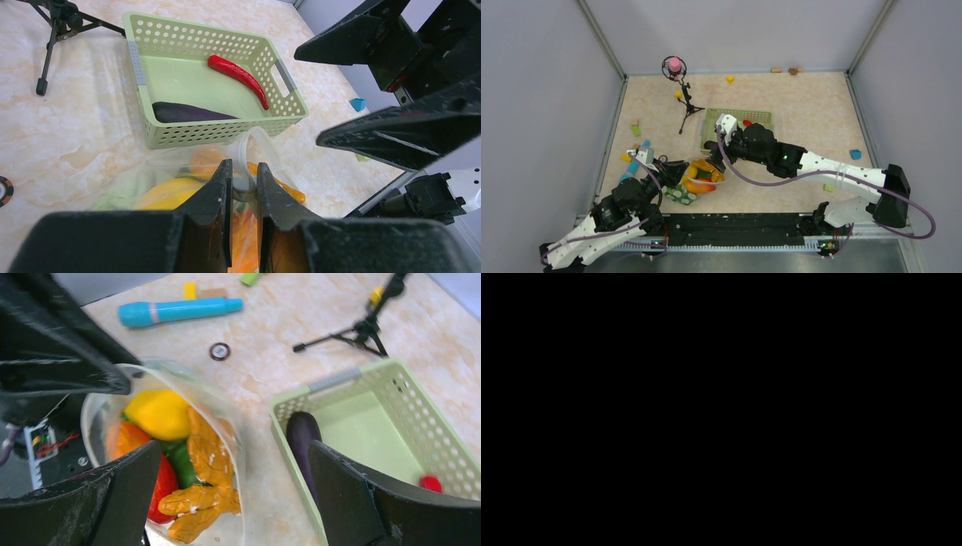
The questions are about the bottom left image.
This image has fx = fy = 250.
1. How far are the fingers' ends from the green basket seen at x=335, y=378, in centimeters? Roughly is fine. Format: JSON
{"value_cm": 24}
2. How far to the side of the end effector does the small round disc seen at x=218, y=351 lie, in centimeters? Roughly is fine. Format: JSON Use signs: + is left.
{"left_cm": 4}
3. How far ahead along the tool axis is the teal marker seen at x=176, y=310 from the TCP, in centimeters? Roughly is fine. Format: JSON
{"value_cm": 36}
4. Determine if the yellow lemon seen at x=159, y=412 is positioned left of the end effector. Format: JSON
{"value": true}
5. how far is the teal marker seen at x=176, y=310 off the gripper centerline, left or right, in centimeters? Roughly is fine. Format: JSON Use signs: + is left.
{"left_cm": 12}
6. In the direction the gripper is pointing, how far off is the small round disc seen at x=218, y=351, in centimeters? Roughly is fine. Format: JSON
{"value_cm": 30}
